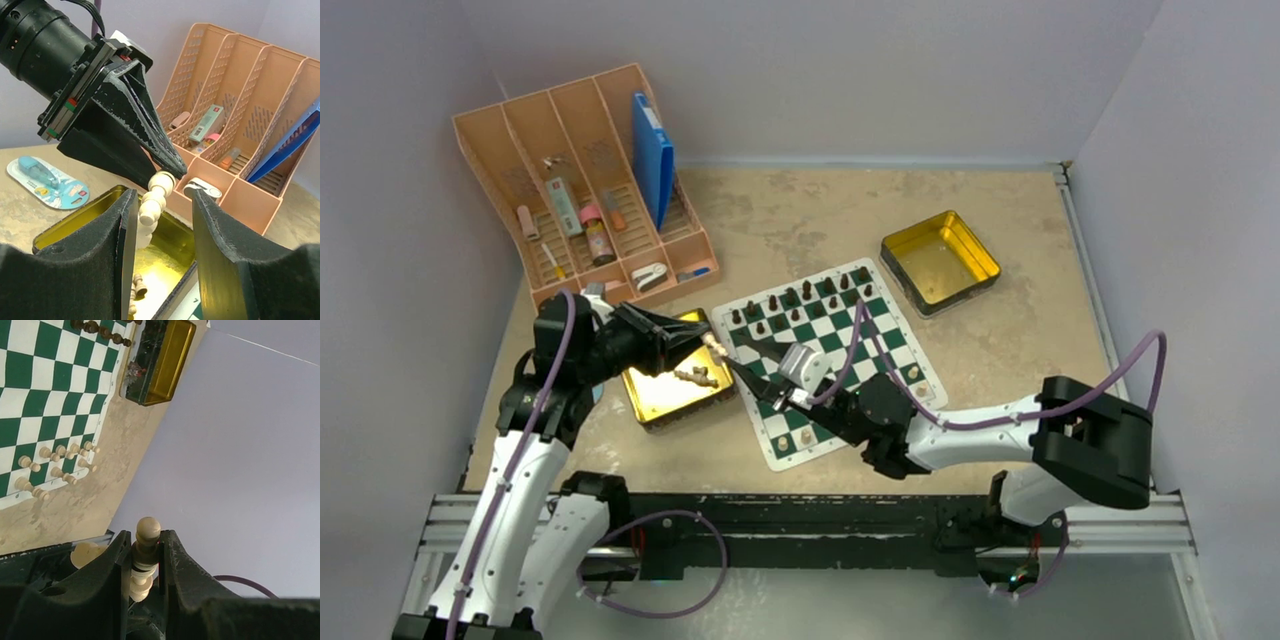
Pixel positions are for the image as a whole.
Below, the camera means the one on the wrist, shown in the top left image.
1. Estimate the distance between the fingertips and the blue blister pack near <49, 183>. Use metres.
0.406 metres
